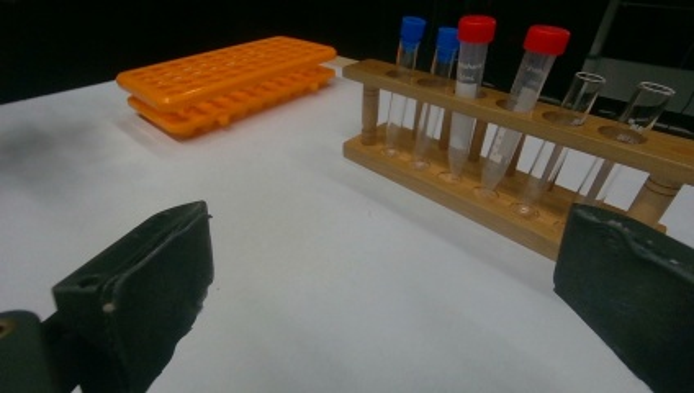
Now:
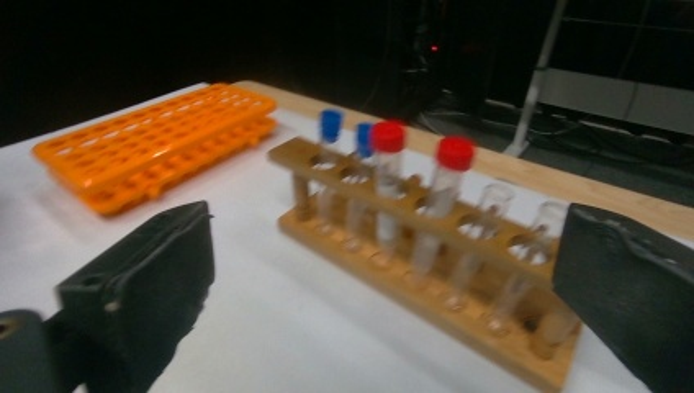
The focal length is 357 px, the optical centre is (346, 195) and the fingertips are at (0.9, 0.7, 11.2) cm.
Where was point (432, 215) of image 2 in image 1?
[514, 109]
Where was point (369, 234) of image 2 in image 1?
[435, 156]
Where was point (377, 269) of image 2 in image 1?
[445, 184]
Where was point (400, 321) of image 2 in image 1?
[468, 230]
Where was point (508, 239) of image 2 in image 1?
[596, 128]
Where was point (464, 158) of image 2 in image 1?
[557, 41]
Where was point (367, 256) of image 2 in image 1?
[434, 173]
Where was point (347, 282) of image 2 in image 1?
[414, 198]
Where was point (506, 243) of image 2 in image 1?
[594, 130]
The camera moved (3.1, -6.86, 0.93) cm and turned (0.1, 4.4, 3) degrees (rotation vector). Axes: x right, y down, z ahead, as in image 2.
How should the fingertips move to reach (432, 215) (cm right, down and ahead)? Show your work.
In image 1: (514, 109)
Lens distortion: small
With the camera's turn undone = (514, 109) rotated by (-0.1, -4.4, -3) degrees = (477, 105)
Disparity in y = 105 − 215 = -110 px
Pixels from centre = 105 − 195 = -90 px
Depth = (focal length × move down − pixels from centre × move ahead) / disparity = (357 × (-6.86) − (-90) × 0.93) / (-110) = (-2449.02 − (-83.7)) / (-110) = -2365.32 / (-110) = 21.5 cm
Right of the camera = (x − centre x) × depth / focal length = (432 − 346) × 21.5 / 357 = 5.2 cm
Down from the camera = (y − centre y) × depth / focal length = (215 − 195) × 21.5 / 357 = 1.2 cm
Offset = (right, down, depth) − fingertips = (5.2, 1.2, 21.5) − (0.9, 0.7, 11.2) = (4.3, 0.5, 10.3) cm
Between the fingers? no
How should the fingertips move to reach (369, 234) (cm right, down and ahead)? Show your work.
In image 1: (435, 156)
Lens distortion: small
With the camera's turn undone = (435, 156) rotated by (-0.1, -4.4, -3) degrees = (404, 153)
Disparity in y = 153 − 234 = -81 px
Pixels from centre = 153 − 195 = -42 px
Depth = (focal length × move down − pixels from centre × move ahead) / disparity = (357 × (-6.86) − (-42) × 0.93) / (-81) = (-2449.02 − (-39.06)) / (-81) = -2409.96 / (-81) = 29.8 cm
Right of the camera = (x − centre x) × depth / focal length = (369 − 346) × 29.8 / 357 = 1.9 cm
Down from the camera = (y − centre y) × depth / focal length = (234 − 195) × 29.8 / 357 = 3.3 cm
Offset = (right, down, depth) − fingertips = (1.9, 3.3, 29.8) − (0.9, 0.7, 11.2) = (1.0, 2.6, 18.6) cm
Between the fingers? no
